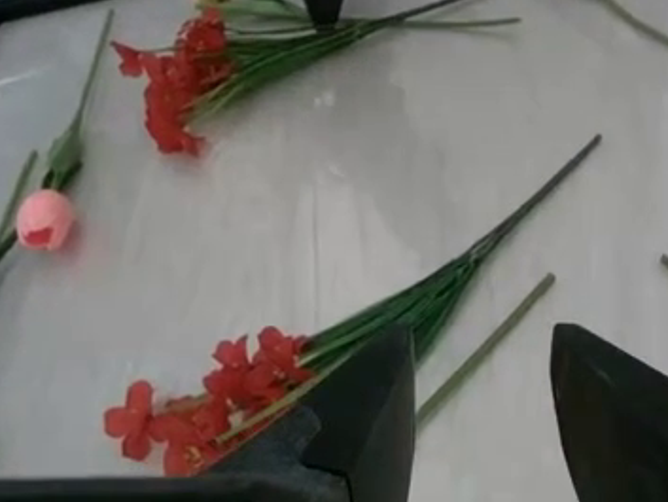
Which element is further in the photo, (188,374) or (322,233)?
(322,233)

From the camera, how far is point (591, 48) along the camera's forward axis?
1.373ft

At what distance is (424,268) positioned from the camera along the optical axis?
33.9 cm

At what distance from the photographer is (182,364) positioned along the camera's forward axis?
0.345m

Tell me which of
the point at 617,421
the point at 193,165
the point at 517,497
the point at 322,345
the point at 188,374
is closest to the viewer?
the point at 617,421

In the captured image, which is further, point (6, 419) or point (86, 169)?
point (86, 169)

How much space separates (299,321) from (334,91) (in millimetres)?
201

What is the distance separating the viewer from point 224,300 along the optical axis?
36.6cm

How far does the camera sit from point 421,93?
1.430 feet

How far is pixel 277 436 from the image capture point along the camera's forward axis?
0.068 m

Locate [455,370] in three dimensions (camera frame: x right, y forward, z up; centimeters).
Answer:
(5.9, 29.4, -5.8)

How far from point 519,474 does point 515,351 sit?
0.060 m

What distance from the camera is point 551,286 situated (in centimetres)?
30.7

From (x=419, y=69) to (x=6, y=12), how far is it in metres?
0.475

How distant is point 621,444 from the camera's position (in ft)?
0.233

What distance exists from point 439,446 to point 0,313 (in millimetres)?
290

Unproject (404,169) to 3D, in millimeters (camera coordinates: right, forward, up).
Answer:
(46, 392, 52)

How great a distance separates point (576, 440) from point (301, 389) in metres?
0.189

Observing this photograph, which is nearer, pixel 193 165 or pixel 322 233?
pixel 322 233

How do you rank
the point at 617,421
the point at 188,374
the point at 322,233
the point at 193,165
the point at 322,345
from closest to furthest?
the point at 617,421 → the point at 322,345 → the point at 188,374 → the point at 322,233 → the point at 193,165

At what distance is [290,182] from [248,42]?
13.9 centimetres

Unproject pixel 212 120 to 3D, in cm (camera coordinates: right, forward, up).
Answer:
(-8.9, 48.1, 9.9)

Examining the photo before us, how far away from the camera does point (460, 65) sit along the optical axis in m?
0.445
